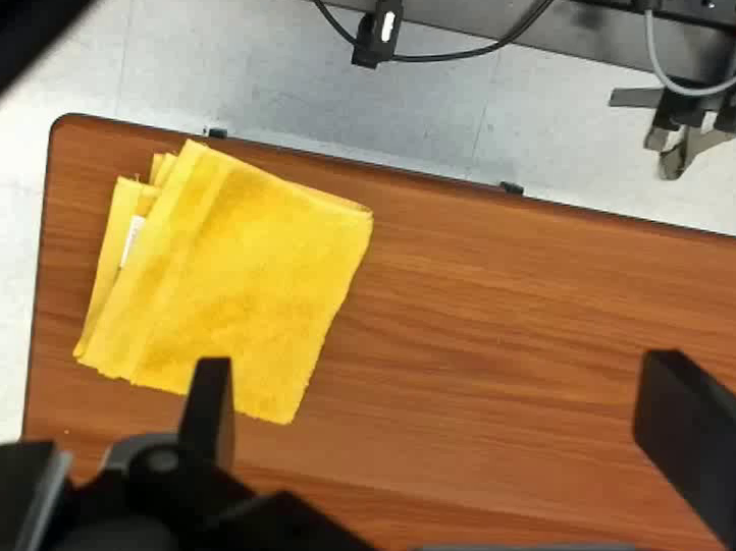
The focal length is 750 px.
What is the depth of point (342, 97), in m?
1.17
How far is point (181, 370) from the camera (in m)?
0.54
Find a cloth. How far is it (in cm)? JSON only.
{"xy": [239, 274], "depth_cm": 52.1}
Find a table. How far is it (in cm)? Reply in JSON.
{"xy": [523, 326], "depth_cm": 55.6}
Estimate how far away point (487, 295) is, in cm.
55.0
